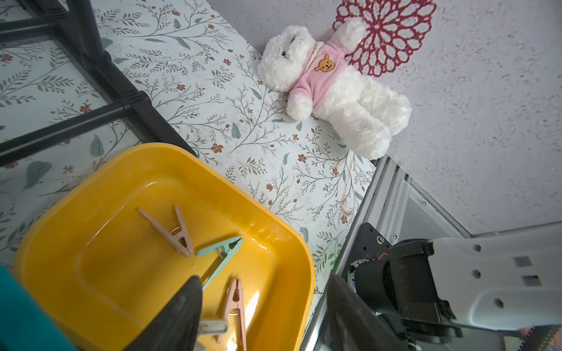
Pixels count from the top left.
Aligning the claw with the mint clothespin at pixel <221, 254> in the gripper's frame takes 5.8cm to the left and 10.9cm down.
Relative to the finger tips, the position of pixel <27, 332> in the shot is lower.
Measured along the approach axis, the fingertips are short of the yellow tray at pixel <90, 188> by 9.8cm.
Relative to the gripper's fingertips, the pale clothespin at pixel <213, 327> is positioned 5.7cm to the left, 14.3cm down and 5.5cm forward.
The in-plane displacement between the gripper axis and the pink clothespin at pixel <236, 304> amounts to 3.6cm to the left and 14.4cm down.
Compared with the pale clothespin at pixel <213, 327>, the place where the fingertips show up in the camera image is higher.
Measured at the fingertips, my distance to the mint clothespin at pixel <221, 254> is 16.9cm.
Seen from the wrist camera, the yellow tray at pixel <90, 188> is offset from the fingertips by 16.7cm to the left.
